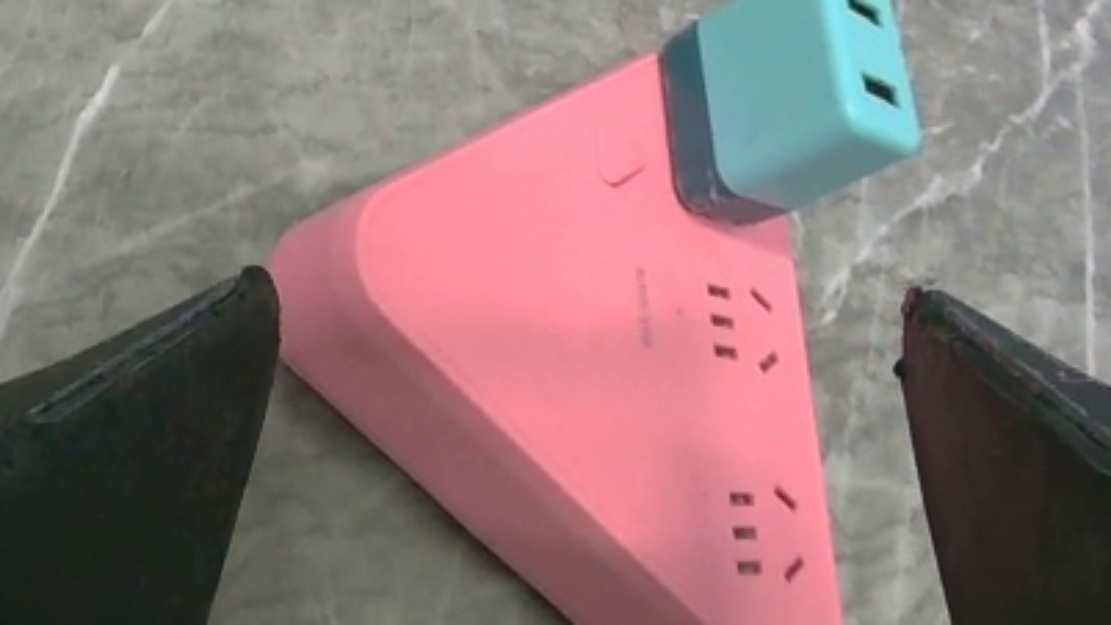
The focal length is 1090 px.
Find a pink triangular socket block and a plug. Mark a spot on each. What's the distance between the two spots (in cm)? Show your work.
Pink triangular socket block: pixel (573, 352), depth ≈ 19.0 cm
Plug: pixel (789, 103), depth ≈ 20.6 cm
Offset across the image ≈ 6.0 cm
Depth offset = 20.6 − 19.0 = 1.6 cm
Total distance = √(offset across the image² + depth offset²) = √(6.0² + 1.6²) = 6.2 cm
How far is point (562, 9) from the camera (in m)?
0.276
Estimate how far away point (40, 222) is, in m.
0.187
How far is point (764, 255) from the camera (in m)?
0.240
